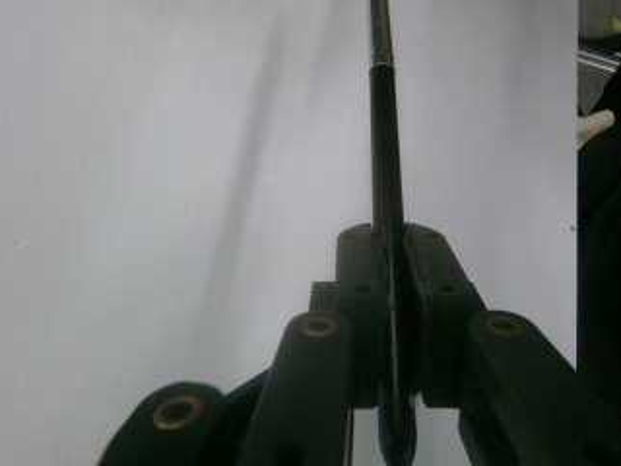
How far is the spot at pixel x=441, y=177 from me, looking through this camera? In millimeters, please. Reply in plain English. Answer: The spot at pixel x=441, y=177 has a depth from the camera of 191 millimeters.
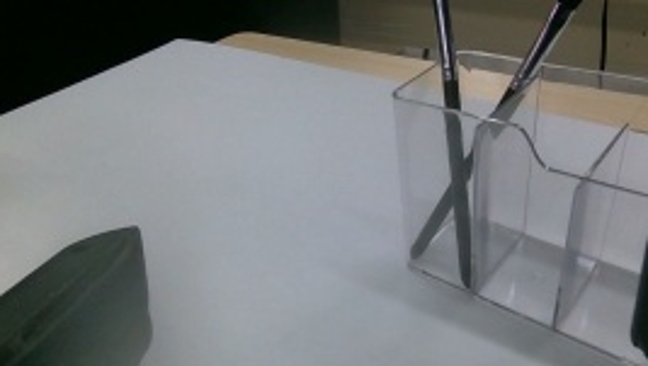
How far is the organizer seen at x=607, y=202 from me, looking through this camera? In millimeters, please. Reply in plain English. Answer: The organizer seen at x=607, y=202 has a depth from the camera of 185 millimeters.
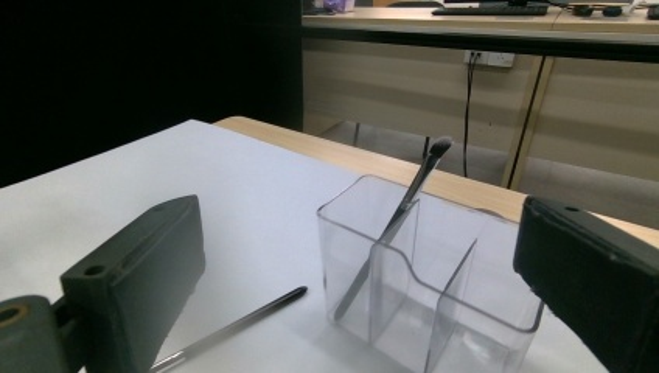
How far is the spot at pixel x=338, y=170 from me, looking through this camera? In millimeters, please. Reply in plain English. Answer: The spot at pixel x=338, y=170 has a depth from the camera of 458 millimeters.
